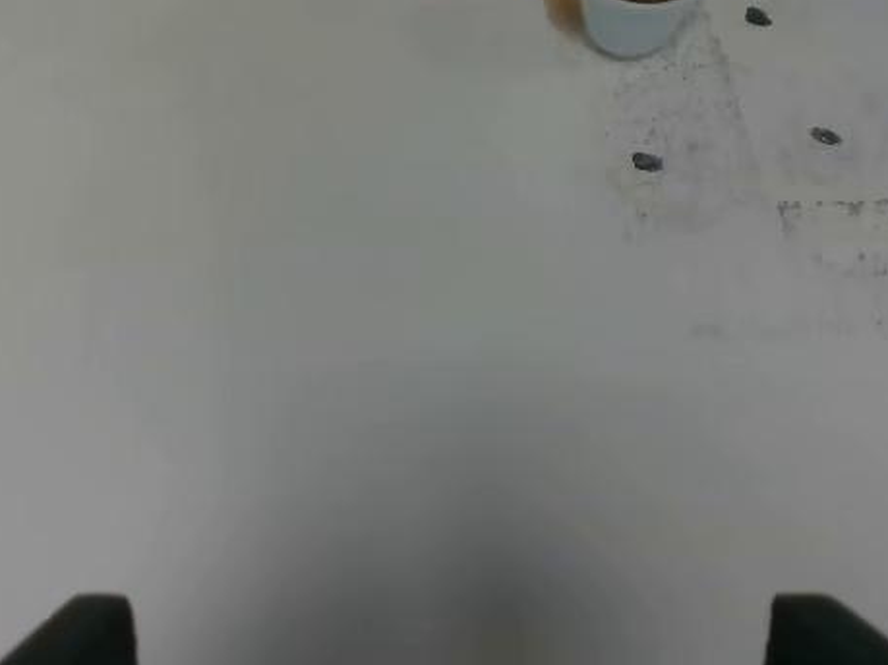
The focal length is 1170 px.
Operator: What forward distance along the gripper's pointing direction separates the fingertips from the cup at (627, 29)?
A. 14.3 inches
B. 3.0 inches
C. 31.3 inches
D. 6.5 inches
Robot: A.
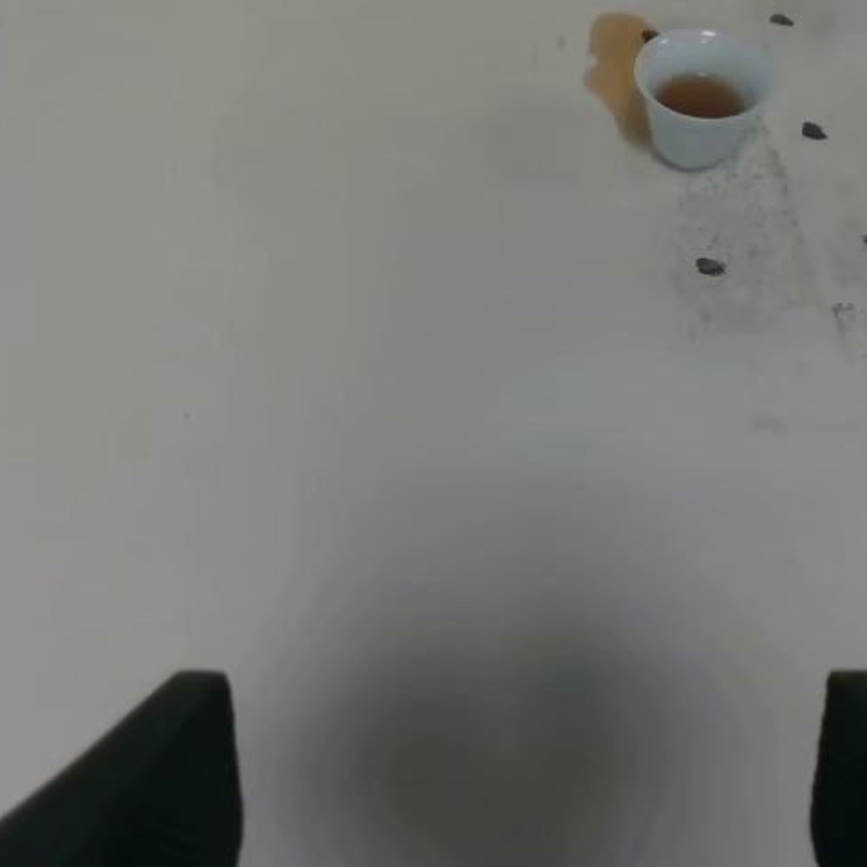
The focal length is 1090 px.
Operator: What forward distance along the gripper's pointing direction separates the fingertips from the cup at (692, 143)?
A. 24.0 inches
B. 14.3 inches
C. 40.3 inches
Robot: B.
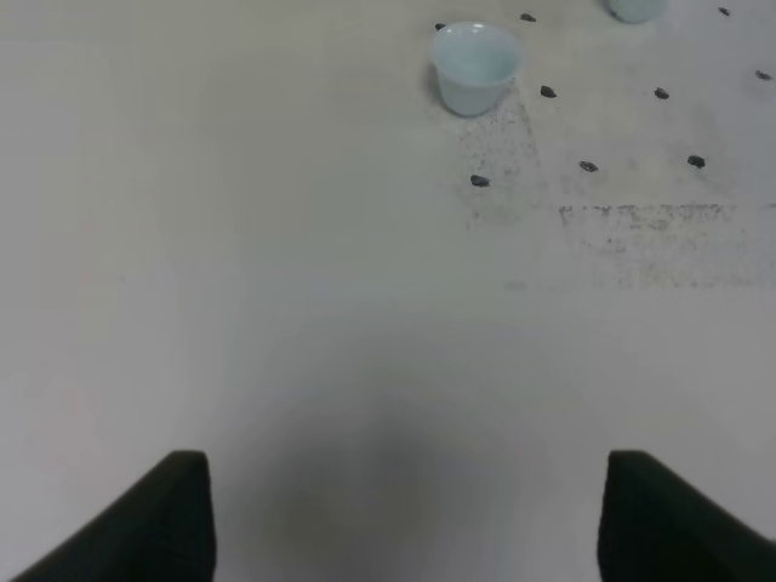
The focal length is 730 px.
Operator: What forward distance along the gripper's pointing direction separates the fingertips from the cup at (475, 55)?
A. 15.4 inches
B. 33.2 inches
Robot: A.
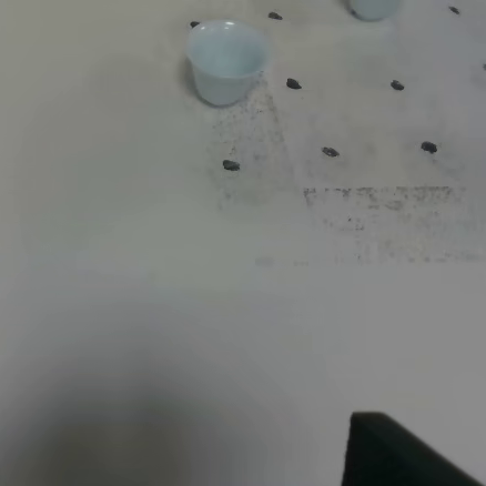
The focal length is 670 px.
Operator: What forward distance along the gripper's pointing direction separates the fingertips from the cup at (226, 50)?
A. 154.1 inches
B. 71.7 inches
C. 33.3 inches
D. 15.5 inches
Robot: D.
